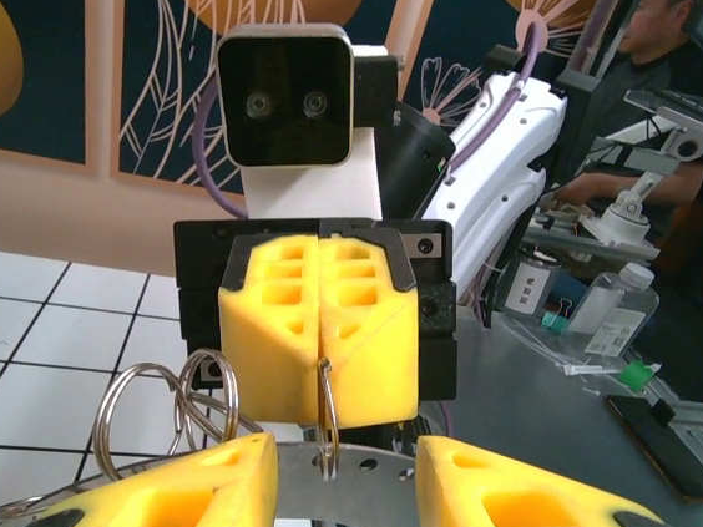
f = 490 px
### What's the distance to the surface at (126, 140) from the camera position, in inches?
25.3

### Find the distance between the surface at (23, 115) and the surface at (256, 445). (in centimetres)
69.5

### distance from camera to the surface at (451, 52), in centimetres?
64.6

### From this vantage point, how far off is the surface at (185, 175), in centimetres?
67.7

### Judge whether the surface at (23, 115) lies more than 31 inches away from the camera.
no

